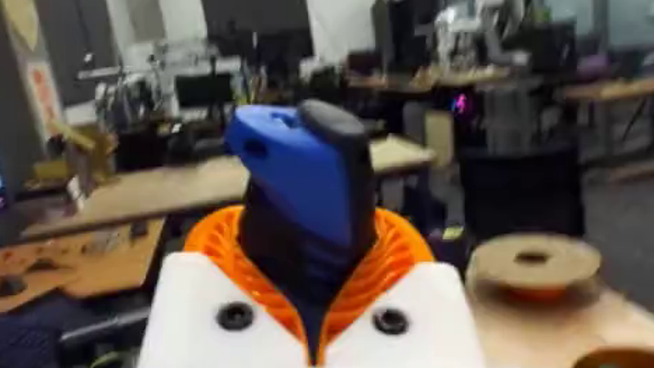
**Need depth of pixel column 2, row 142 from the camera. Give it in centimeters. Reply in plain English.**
The camera sees pixel column 2, row 142 at a depth of 276.2 centimeters.

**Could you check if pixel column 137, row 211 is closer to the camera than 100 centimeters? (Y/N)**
N

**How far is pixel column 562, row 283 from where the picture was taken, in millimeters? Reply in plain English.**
In camera coordinates, pixel column 562, row 283 has a depth of 796 millimeters.

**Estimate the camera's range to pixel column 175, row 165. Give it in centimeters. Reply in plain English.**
Pixel column 175, row 165 appears at a camera distance of 308.0 centimeters.

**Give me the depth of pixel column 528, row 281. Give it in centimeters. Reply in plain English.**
From the lens, pixel column 528, row 281 is about 81.2 centimeters away.

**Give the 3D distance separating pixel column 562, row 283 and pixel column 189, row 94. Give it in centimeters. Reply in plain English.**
The estimated distance from pixel column 189, row 94 to pixel column 562, row 283 is 407.4 centimeters.

